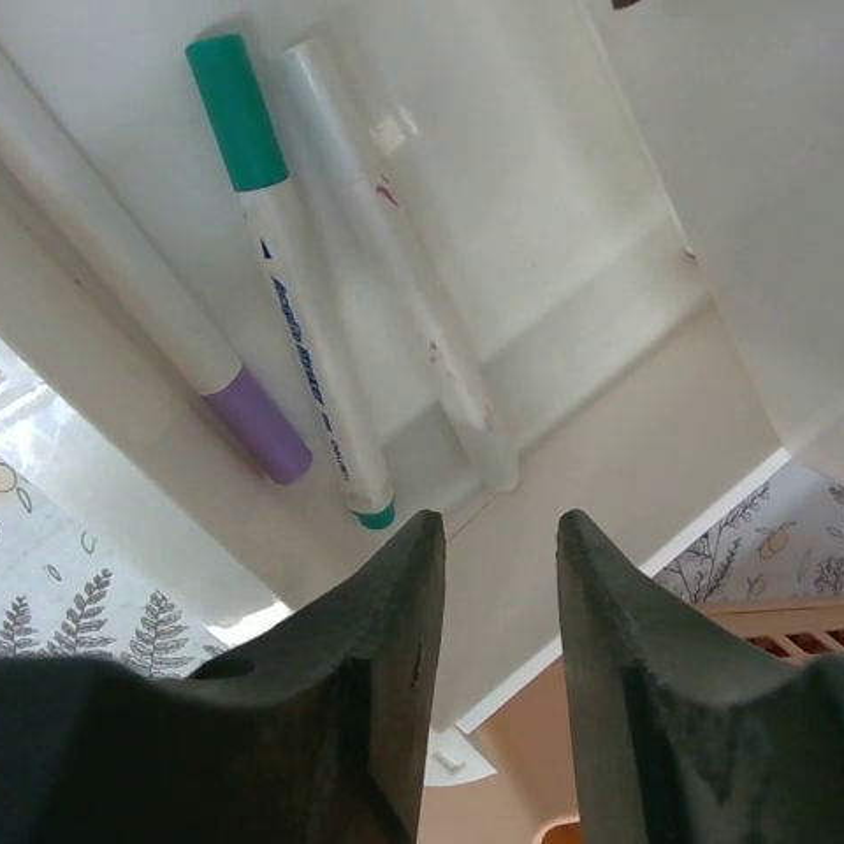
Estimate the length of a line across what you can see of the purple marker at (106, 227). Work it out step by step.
True size ≈ 1.3 cm
Edges: (78, 252), (124, 213)
Size in the image = √((124 - 78)² + (252 - 213)²) = 60 px
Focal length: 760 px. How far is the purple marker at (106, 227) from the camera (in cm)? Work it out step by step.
Depth = focal length × true size / size in the image = 760 × 1.3 / 60 = 16.5 cm
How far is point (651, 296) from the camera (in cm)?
22.8
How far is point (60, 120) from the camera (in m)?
0.165
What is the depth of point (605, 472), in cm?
20.5
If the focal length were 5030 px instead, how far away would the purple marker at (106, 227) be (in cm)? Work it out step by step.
Depth = focal length × true size / size in the image = 5030 × 1.3 / 60 = 109.0 cm
